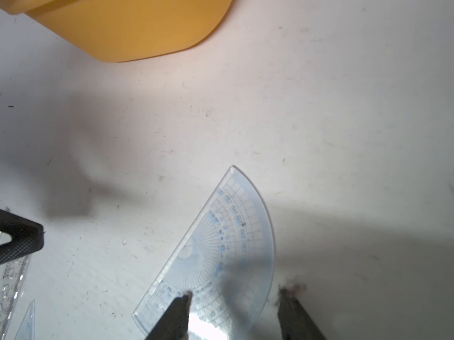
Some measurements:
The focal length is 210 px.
move needed by the fingertips to reach the half-round protractor near <220, 264>, gripper frame
(in m) 0.007 meters to the left, 0.001 meters up and 0.023 meters forward in the hand's frame.
